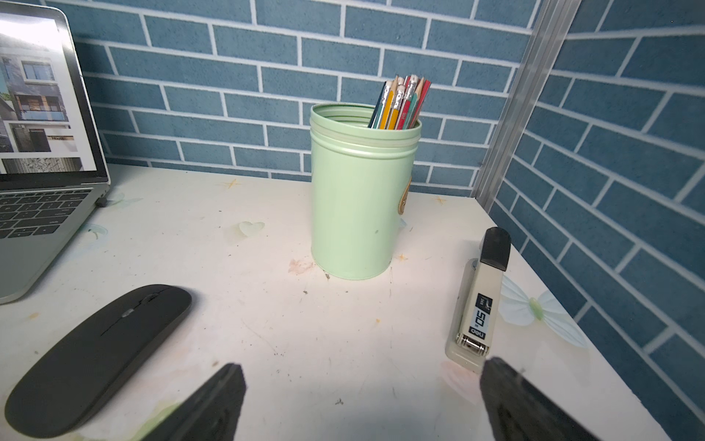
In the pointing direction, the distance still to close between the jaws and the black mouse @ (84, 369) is 2 inches.
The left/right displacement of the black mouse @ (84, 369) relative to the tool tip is 8 inches to the left.
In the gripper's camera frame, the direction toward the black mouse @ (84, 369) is down.
